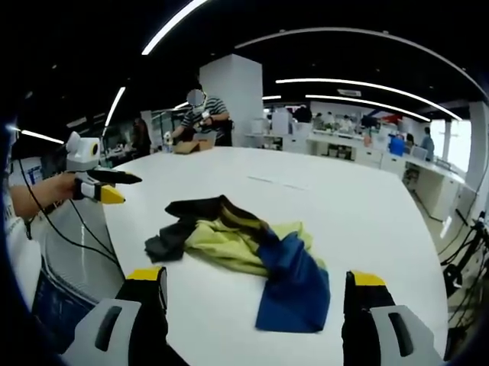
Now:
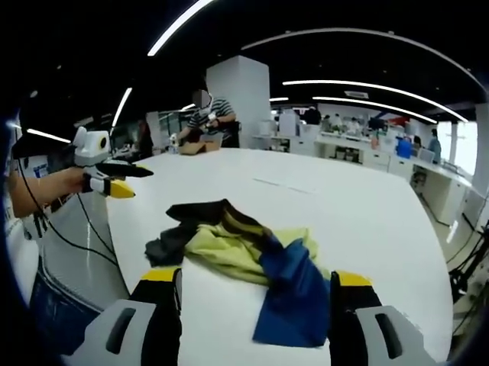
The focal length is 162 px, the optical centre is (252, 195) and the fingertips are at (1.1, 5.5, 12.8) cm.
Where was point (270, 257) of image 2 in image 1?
[267, 249]
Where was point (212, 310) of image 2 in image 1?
[214, 301]
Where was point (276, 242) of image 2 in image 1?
[273, 235]
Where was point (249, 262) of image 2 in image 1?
[247, 254]
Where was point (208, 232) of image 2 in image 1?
[207, 227]
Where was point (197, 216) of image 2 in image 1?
[195, 212]
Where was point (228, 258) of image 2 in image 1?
[227, 251]
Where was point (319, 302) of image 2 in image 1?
[316, 290]
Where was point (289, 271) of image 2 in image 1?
[286, 261]
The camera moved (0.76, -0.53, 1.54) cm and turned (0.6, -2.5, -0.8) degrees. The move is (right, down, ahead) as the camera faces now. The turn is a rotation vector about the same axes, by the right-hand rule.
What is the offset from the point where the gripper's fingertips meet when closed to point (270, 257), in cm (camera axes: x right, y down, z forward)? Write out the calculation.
In image 1: (267, 249)
Lens distortion: small
Without the rotation = (267, 249) rotated by (-0.6, 2.5, 0.8) degrees = (273, 251)
Disparity in y = 251 - 257 = -6 px, too small to triangulate
Depth by eye ~ 25.1 cm
Right of the camera ~ 2.9 cm
Down from the camera ~ 10.2 cm
From the fingertips = (right, down, depth) - fingertips = (2.9, 10.2, 25.1) - (1.1, 5.5, 12.8) = (1.8, 4.7, 12.3) cm
Is that point where the fingertips would close? no
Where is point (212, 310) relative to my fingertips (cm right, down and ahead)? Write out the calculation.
In image 1: (214, 301)
Lens distortion: too large to triangulate
Depth by eye ~ 18.5 cm
Right of the camera ~ -5.7 cm
Down from the camera ~ 16.7 cm
From the fingertips = (right, down, depth) - fingertips = (-5.7, 16.7, 18.5) - (1.1, 5.5, 12.8) = (-6.8, 11.2, 5.7) cm
Is that point where the fingertips would close? no
